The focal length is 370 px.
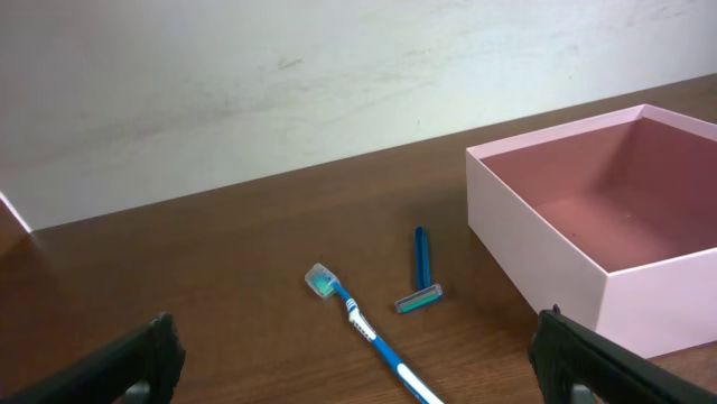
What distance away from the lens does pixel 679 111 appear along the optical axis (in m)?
0.537

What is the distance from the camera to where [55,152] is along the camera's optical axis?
0.572 metres

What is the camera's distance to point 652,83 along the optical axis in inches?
24.59

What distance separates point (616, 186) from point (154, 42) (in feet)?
2.053

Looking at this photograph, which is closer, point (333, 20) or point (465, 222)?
point (465, 222)

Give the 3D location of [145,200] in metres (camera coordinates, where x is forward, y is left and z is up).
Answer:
(0.628, 0.373, 0.005)

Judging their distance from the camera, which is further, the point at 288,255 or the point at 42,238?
the point at 42,238

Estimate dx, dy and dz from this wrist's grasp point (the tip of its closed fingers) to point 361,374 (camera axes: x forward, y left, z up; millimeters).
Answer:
(178, -2, -95)

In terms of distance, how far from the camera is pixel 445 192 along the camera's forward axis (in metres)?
0.474

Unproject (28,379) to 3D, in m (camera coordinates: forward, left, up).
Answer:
(0.333, 0.306, -0.163)

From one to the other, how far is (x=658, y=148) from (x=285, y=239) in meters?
0.409

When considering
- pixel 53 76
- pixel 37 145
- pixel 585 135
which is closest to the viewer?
pixel 585 135

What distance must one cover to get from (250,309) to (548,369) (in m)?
0.317

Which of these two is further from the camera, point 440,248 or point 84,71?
point 84,71

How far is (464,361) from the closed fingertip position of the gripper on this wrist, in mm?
205

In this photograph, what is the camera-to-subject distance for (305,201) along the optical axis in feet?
1.728

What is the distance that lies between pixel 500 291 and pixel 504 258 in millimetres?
33

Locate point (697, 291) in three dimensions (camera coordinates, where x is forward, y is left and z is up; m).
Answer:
(0.212, -0.199, -0.052)

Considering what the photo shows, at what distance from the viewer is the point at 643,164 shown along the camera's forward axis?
0.372m

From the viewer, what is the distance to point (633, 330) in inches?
8.88

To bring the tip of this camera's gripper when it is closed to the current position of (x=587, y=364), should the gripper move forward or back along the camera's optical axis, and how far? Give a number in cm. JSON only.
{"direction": "back", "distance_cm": 2.2}

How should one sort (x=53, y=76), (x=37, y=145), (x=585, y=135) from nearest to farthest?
(x=585, y=135), (x=53, y=76), (x=37, y=145)

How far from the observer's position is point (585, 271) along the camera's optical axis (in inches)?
8.38

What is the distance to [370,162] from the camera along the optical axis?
598 millimetres

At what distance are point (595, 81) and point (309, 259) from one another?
0.568 metres

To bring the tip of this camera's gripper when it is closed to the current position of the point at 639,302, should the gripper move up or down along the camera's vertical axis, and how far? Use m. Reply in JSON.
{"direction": "down", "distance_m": 0.024}

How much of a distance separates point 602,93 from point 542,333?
688 mm
